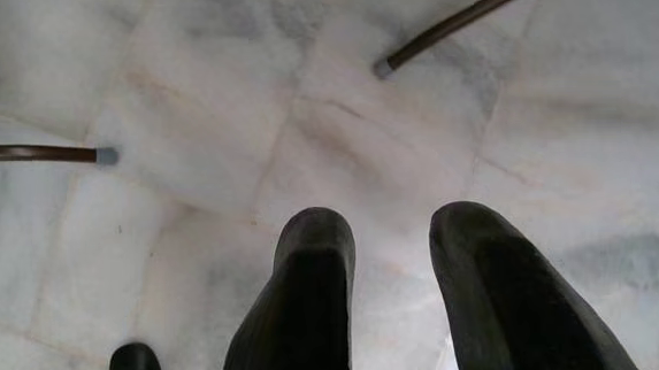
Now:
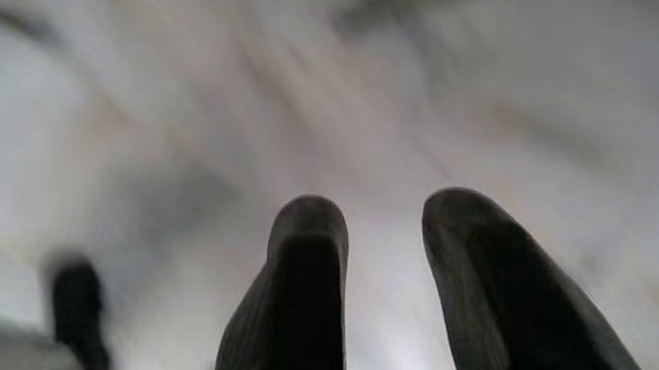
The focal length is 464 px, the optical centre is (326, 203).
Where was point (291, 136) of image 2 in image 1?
[373, 187]
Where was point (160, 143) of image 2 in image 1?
[251, 230]
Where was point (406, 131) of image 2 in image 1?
[478, 150]
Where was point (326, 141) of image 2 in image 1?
[407, 183]
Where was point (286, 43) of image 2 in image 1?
[339, 100]
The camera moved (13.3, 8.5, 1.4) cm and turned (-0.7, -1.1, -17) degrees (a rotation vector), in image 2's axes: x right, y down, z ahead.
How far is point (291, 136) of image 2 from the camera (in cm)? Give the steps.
In image 1: (373, 187)
Lens distortion: small
Corrected for the turn = (373, 187) rotated by (0.7, 1.1, 17) degrees = (385, 197)
Shift in x = 385 - 291 = 94 px
Pixels from centre = 385 - 326 = 59 px
Depth = (focal length * move right - pixels from centre * move ahead) / shift = (464 * 13.3 - 59 * 1.4) / 94 = (6171.2 - 82.6) / 94 = 6088.6 / 94 = 64.8 cm
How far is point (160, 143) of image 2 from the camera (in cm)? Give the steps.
In image 1: (251, 230)
Lens distortion: small
Corrected for the turn = (251, 230) rotated by (0.7, 1.1, 17) degrees = (256, 203)
Shift in x = 256 - 160 = 96 px
Pixels from centre = 256 - 326 = -70 px
Depth = (focal length * move right - pixels from centre * move ahead) / shift = (464 * 13.3 - (-70) * 1.4) / 96 = (6171.2 - (-98)) / 96 = 6269.2 / 96 = 65.3 cm
